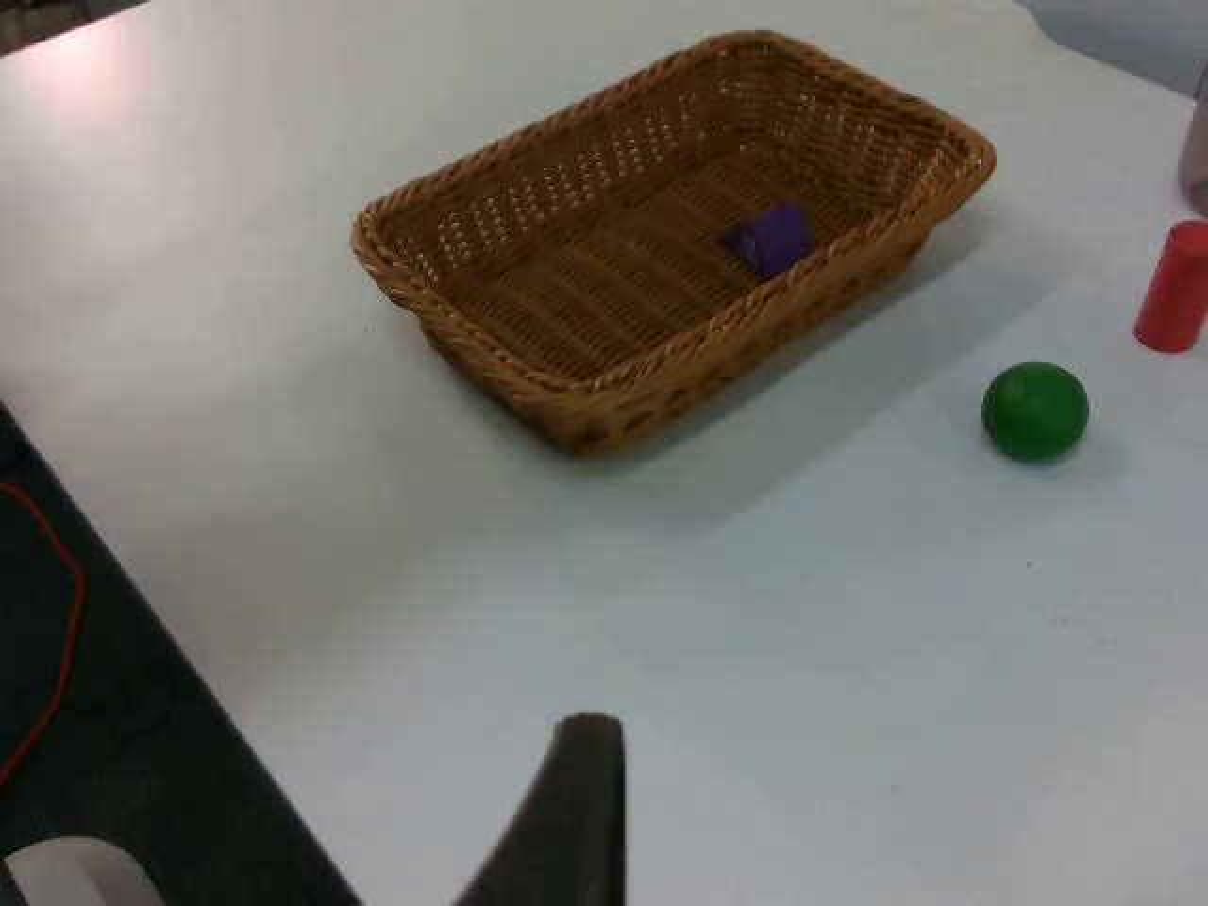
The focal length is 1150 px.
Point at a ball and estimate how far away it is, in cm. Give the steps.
Pixel: (1033, 406)
Opposite edges: (1035, 363), (1035, 461)
Size in pixels = 461 - 363 = 98 px
Real size ≈ 4.4 cm
Depth = focal length × real size / size in pixels = 1150 × 4.4 / 98 = 51.6 cm
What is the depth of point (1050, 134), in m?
0.711
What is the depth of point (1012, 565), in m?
0.489
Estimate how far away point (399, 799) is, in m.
0.428
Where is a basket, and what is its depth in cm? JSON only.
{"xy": [559, 263], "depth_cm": 63.3}
